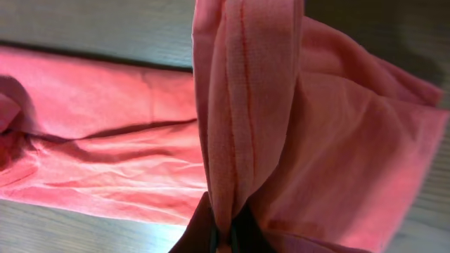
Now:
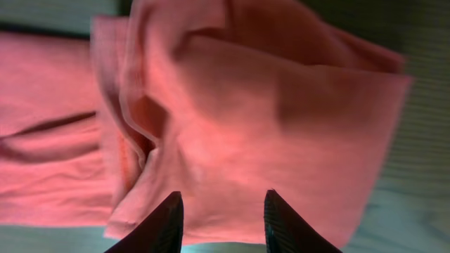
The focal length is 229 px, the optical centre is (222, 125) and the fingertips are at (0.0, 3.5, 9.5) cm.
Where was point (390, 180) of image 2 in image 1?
[422, 211]
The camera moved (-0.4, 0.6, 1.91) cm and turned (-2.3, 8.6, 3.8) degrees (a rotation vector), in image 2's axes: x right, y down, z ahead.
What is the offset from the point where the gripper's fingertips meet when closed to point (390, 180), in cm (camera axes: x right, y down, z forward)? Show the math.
Same point in image 1: (422, 211)
Lens distortion: small
With the camera's turn undone = (422, 211) rotated by (2.3, -8.6, -3.8) degrees = (370, 181)
Parallax in x = 370 - 390 = -20 px
Pixels from centre = 370 - 222 = 148 px
Depth = (focal length * move right - pixels from centre * move ahead) / parallax = (229 * (-0.4) - 148 * 1.91) / (-20) = (-91.6 - 282.68) / (-20) = -374.28 / (-20) = 18.7 cm
Right of the camera ~ 13.9 cm
Down from the camera ~ 4.6 cm
Offset = (right, down, depth) - fingertips = (13.9, 4.6, 18.7) - (0.0, 3.5, 9.5) = (13.9, 1.1, 9.2) cm
Between the fingers? no
